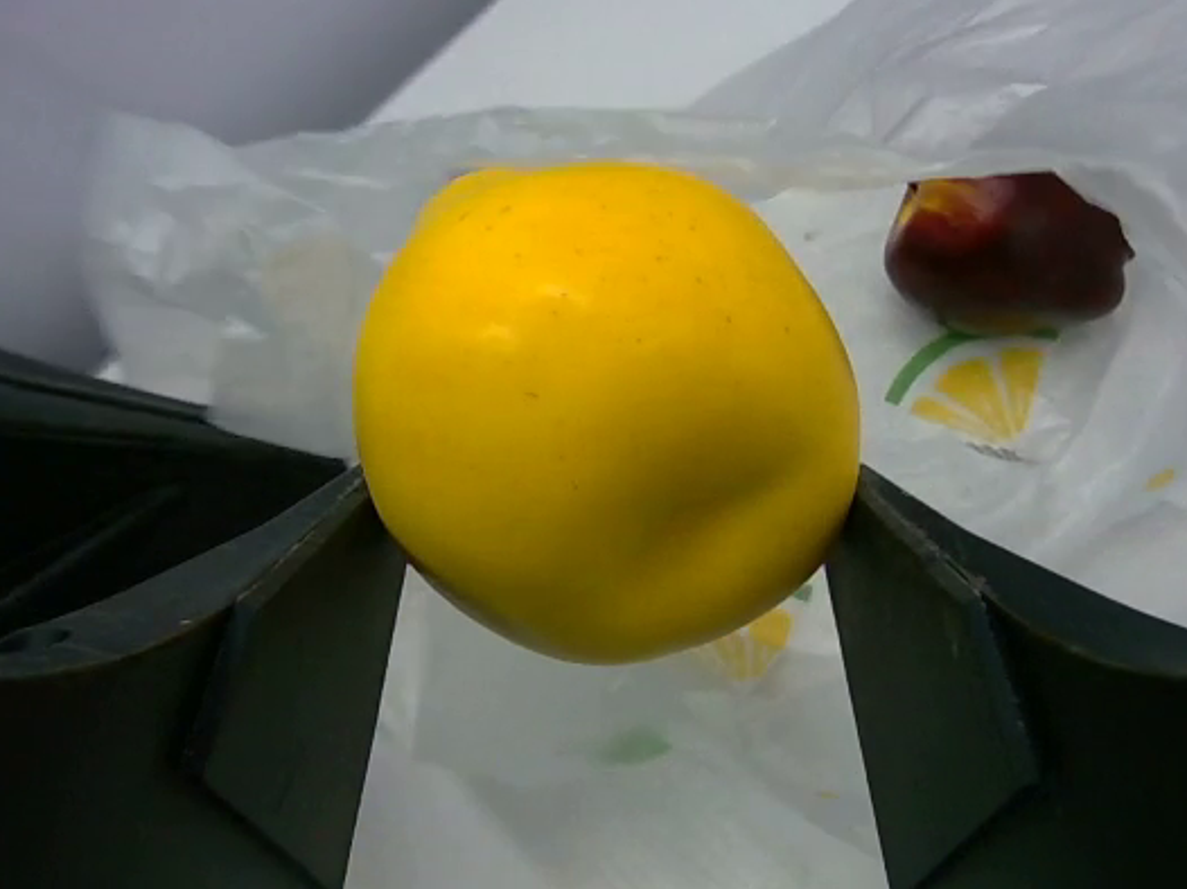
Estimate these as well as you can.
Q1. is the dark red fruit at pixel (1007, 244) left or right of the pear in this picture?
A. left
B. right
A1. B.

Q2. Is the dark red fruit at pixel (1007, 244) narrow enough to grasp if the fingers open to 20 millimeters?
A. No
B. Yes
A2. A.

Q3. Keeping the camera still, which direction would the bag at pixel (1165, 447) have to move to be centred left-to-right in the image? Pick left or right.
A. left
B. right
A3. A.

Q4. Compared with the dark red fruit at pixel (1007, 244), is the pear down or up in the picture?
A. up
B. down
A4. B.

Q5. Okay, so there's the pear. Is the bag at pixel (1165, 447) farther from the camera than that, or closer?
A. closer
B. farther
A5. B.

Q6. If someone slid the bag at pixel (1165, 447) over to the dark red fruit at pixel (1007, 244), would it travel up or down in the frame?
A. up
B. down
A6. A.

